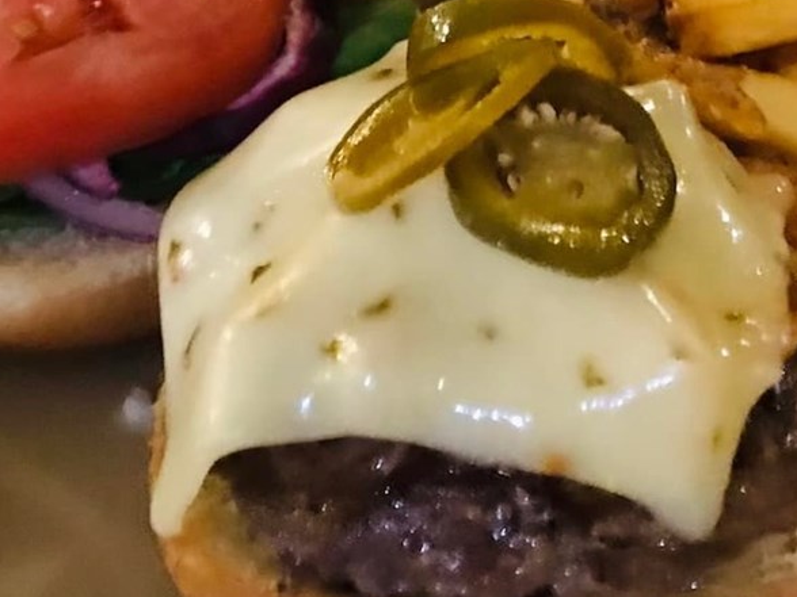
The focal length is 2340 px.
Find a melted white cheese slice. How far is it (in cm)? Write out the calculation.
Pixel: (464, 320)
Endpoints: (161, 301), (781, 344)
Size in the image = √((781 - 161)² + (344 - 301)²) = 621 px
True size ≈ 9.0 cm
Distance from the camera = focal length × true size / size in the image = 2340 × 9.0 / 621 = 33.9 cm
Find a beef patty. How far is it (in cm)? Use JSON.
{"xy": [515, 521], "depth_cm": 33.7}
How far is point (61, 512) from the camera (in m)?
0.401
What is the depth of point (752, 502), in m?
0.345
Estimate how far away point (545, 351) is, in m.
0.335
